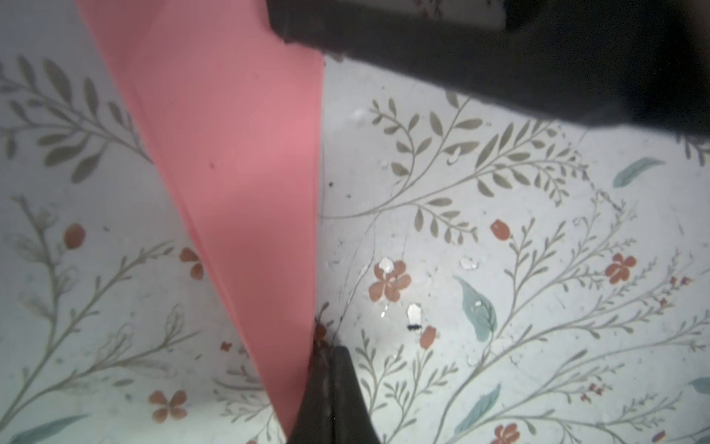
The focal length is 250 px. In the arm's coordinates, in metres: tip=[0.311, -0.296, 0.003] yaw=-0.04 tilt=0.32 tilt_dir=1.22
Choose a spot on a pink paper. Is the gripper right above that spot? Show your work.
Pink paper: pixel (198, 107)
Going straight down, the gripper lands at: (331, 356)
Gap right in the image: about -0.041 m
Gap up in the image: about 0.085 m
Image right, in the arm's axes = (cos(yaw), sin(yaw)) = (cos(-0.04), sin(-0.04)) = (0.999, -0.040)
Image up, in the arm's axes = (-sin(yaw), cos(yaw)) = (0.040, 0.999)
Move = gap right * image right + gap up * image up = -0.041 * (0.999, -0.040) + 0.085 * (0.040, 0.999) = (-0.038, 0.087) m
New position = tip + move = (0.311, -0.296) + (-0.038, 0.087) = (0.273, -0.209) m
Distance to move = sqrt((-0.038)^2 + 0.087^2) = 0.095 m
Lined up (within 0.02 m)? 0.095 >= 0.02, so no
